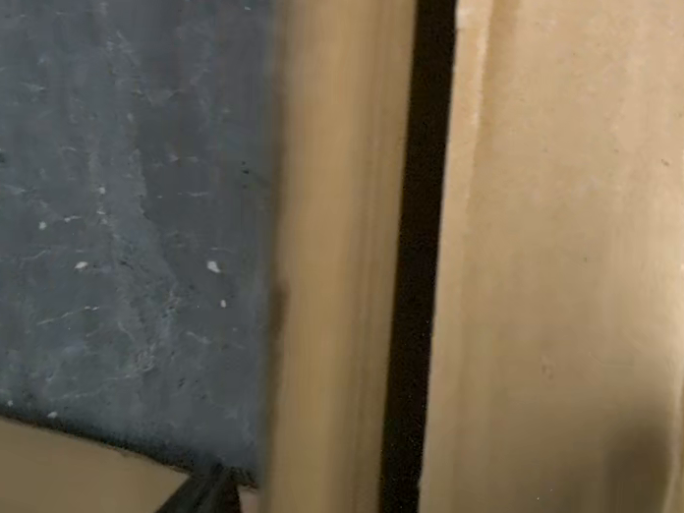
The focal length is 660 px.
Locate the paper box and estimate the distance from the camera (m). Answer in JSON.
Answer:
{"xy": [596, 182], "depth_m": 0.099}

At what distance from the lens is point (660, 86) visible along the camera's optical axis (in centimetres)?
9.2

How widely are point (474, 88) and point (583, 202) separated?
0.080 ft

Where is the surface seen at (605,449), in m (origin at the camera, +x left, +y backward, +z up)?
(-0.045, -0.111, -0.030)

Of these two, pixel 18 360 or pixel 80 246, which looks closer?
pixel 80 246

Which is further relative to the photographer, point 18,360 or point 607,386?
point 18,360

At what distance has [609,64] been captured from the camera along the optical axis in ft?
0.306

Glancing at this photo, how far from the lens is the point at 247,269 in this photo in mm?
319

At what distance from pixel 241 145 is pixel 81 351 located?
0.417ft

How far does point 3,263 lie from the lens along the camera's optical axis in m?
0.368

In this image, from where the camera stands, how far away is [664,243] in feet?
0.324

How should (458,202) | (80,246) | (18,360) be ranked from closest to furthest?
(458,202)
(80,246)
(18,360)

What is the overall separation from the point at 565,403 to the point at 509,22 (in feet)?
0.194

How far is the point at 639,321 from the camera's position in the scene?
103 mm

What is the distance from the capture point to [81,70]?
0.330 metres

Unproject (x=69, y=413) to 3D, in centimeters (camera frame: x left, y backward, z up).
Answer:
(12.5, -37.1, -6.5)

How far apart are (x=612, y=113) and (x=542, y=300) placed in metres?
0.030

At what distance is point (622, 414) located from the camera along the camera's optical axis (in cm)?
10.8
